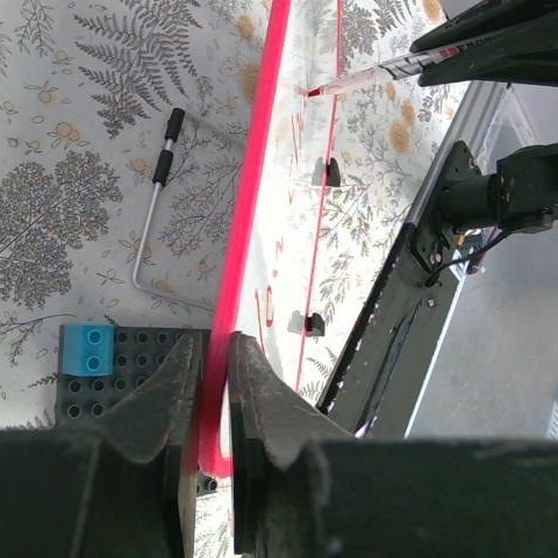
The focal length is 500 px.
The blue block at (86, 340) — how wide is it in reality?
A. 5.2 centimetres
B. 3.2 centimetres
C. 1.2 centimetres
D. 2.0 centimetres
B.
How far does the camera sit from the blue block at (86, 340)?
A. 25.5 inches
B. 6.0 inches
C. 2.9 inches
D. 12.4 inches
D.
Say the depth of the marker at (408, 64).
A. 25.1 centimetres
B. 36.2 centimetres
A.
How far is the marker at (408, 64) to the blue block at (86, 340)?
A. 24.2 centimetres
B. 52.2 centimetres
A.
